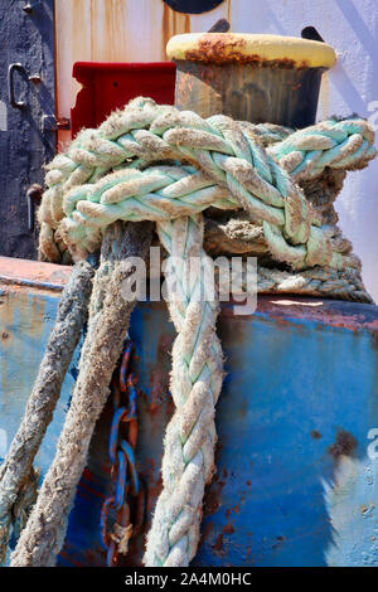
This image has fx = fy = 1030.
Question: I want to know how far the yellow bollard top at <251, 49> is from the braided rope at <177, 212>. Answer in feet. Answer in JSON.
Answer: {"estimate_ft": 1.2}

Question: Would you mind estimating how wide the hanging rope strand at <83, 397> is in feet? Answer in JSON.
Answer: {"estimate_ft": 0.2}

Question: The yellow bollard top at <251, 49> — real length in feet? Answer in JSON.
Answer: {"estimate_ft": 1.1}

Question: Give me the depth of the yellow bollard top at <251, 49>. Answer in feet. Answer in JSON.
Answer: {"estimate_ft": 6.5}

